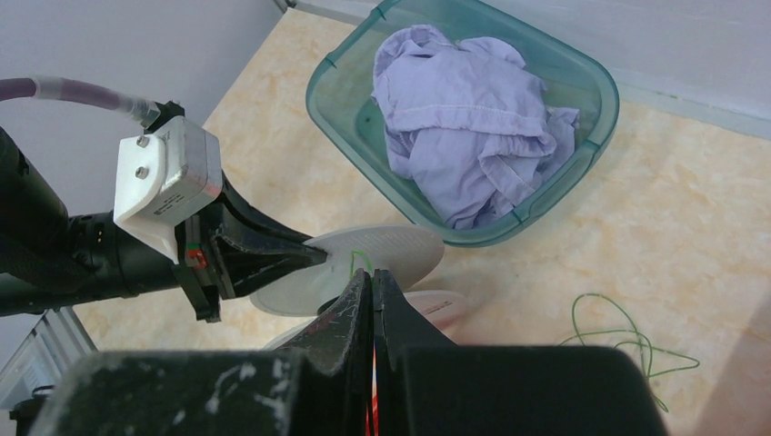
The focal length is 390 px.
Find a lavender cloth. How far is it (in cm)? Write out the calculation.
Location: (477, 141)
Endpoints: (402, 176), (520, 55)
Size in the image = sqrt((520 - 402)**2 + (176 - 55)**2) = 169 px
Real size ~ 20.2 cm
Distance = focal length * real size / size in the image = 390 * 20.2 / 169 = 46.6 cm
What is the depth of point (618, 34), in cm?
43.2
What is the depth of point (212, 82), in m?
0.781
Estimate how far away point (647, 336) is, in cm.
37.3
